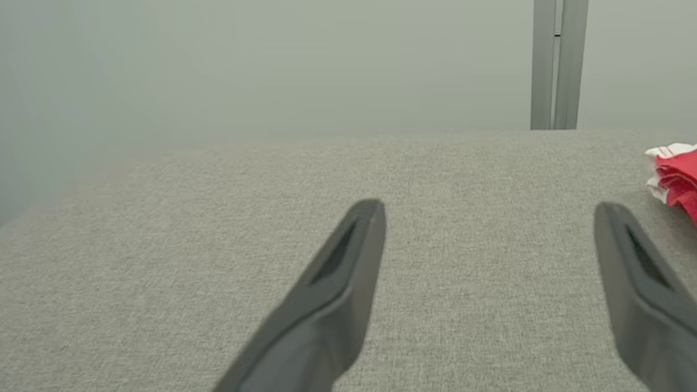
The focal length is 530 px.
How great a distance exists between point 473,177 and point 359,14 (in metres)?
0.447

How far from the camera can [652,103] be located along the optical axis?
2.454ft

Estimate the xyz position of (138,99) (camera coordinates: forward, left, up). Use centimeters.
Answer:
(90.4, 32.2, 15.2)

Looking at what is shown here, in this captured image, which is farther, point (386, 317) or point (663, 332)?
point (386, 317)

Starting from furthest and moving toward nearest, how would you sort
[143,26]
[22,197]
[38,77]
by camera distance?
1. [22,197]
2. [38,77]
3. [143,26]

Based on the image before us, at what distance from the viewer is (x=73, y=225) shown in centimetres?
45.6

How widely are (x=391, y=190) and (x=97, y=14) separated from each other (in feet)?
2.107

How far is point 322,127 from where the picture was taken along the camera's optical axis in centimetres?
86.6

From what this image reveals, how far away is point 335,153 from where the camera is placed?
1.624 feet

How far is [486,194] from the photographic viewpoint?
38.3cm

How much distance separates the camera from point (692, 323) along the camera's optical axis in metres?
0.070

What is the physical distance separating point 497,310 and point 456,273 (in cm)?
4.0

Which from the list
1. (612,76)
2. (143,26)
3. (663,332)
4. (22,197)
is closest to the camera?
(663,332)

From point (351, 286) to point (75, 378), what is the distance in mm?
268

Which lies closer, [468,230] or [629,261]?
[629,261]

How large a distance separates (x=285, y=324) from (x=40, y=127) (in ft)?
3.328

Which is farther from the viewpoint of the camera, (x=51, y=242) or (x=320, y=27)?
(x=320, y=27)

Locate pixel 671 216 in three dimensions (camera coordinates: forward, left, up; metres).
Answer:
(0.319, -0.219, -0.014)

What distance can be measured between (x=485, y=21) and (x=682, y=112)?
35.5cm

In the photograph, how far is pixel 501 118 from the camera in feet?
2.657

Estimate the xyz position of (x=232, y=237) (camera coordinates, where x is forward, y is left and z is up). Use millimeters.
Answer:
(389, 78, -29)

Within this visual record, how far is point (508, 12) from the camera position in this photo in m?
0.728

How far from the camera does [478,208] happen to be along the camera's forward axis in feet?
1.207
